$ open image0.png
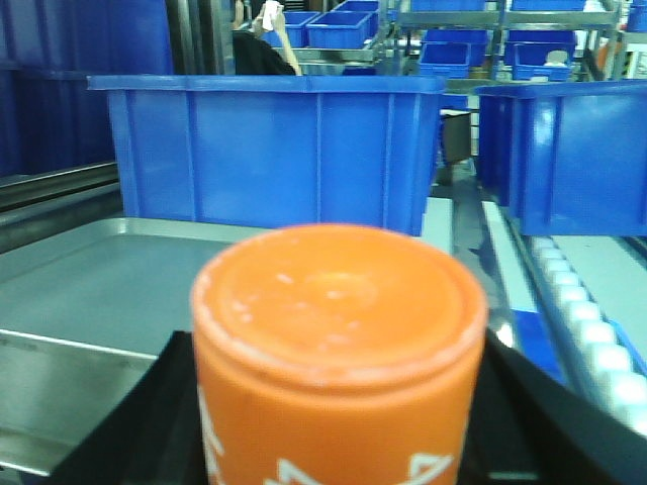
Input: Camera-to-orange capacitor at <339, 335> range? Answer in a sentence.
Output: The orange capacitor at <339, 335> sits about 3.0 inches away.
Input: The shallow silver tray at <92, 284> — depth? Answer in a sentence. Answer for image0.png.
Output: The camera is 16.3 inches from the shallow silver tray at <92, 284>.
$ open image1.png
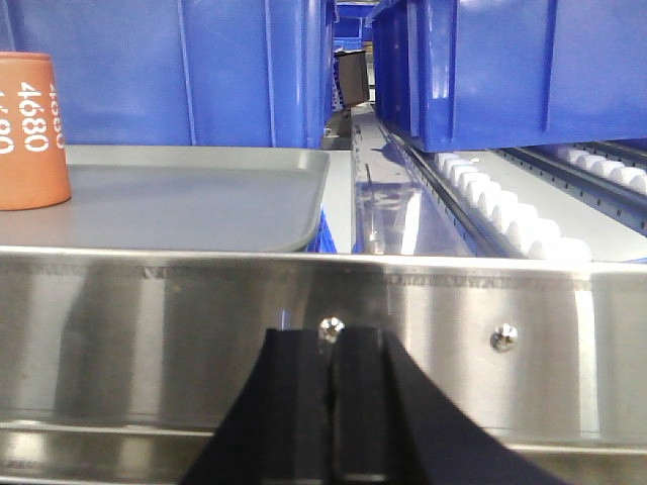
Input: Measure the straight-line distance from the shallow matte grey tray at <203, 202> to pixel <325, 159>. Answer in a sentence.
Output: They're about 4.7 inches apart.
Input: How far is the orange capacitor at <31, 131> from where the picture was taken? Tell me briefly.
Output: Depth: 10.5 inches.
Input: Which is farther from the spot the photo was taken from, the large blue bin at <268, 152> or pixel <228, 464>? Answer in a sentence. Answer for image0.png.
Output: The farther one is the large blue bin at <268, 152>.
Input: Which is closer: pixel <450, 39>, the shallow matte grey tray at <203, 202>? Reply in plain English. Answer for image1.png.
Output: The shallow matte grey tray at <203, 202>, by the look of it.
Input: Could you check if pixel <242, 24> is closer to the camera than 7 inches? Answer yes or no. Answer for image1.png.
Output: No.
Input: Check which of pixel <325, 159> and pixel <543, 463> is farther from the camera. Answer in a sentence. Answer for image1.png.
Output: Pixel <325, 159>, it's more distant.
